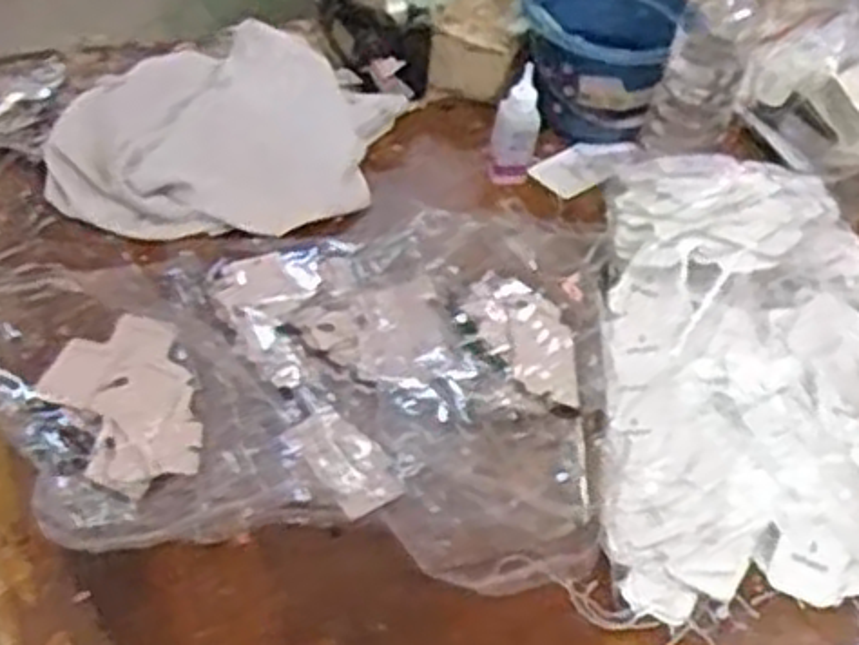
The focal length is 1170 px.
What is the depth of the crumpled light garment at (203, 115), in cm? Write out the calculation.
Opposite edges: (51, 127), (404, 110)
Actual size ≈ 36.8 cm
Size in the image = √((404 − 51)² + (127 − 110)²) = 353 px
Depth = focal length × actual size ÷ size in the image = 1170 × 36.8 ÷ 353 = 122.0 cm
